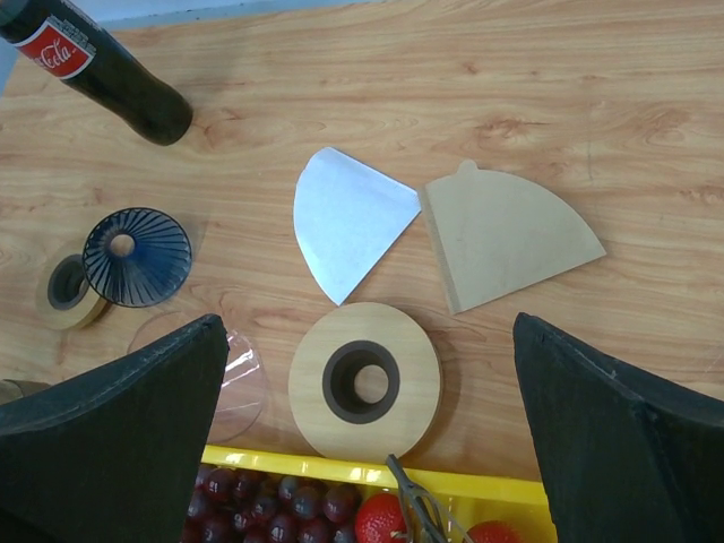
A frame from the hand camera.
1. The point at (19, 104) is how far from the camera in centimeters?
70 cm
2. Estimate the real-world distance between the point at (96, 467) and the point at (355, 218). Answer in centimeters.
34 cm
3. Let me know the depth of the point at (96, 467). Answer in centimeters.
8 cm
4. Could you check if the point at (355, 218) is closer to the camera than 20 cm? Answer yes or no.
no
